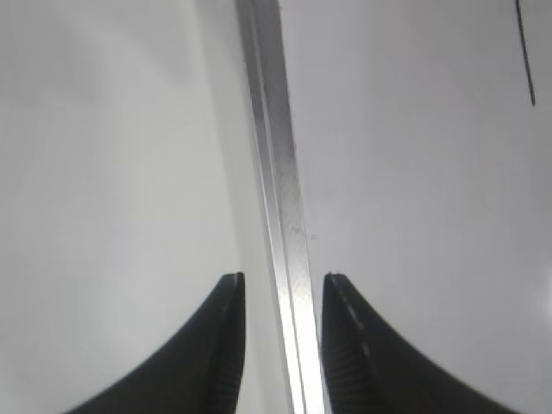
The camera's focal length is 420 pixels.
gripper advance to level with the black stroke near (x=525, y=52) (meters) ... 0.12
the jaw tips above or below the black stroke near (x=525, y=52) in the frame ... below
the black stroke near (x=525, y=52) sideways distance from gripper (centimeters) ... right: 12
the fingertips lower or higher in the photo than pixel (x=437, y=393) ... higher
